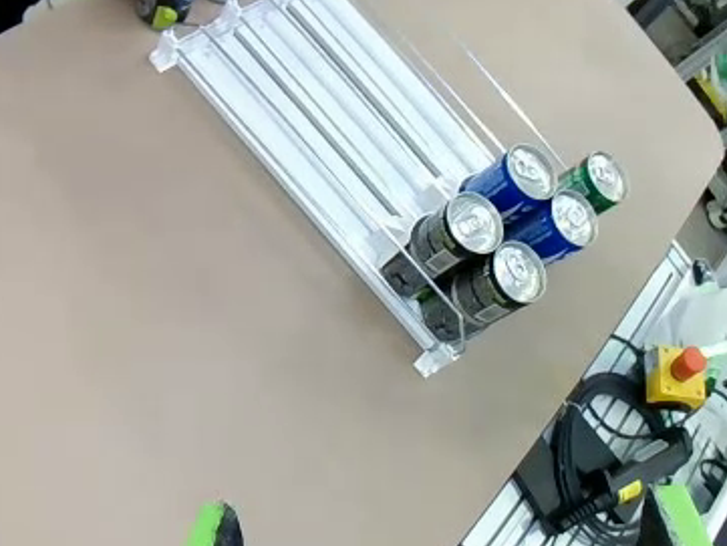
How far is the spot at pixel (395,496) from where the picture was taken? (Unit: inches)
Around 23.0 inches.
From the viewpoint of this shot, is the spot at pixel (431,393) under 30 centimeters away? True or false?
False.
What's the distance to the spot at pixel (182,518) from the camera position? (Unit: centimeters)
Around 50.3 centimeters.
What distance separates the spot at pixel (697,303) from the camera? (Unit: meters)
Around 1.020 meters.
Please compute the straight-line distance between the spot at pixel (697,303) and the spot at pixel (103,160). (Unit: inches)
Around 33.7 inches.
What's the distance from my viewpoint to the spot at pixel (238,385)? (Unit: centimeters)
Around 55.9 centimeters.
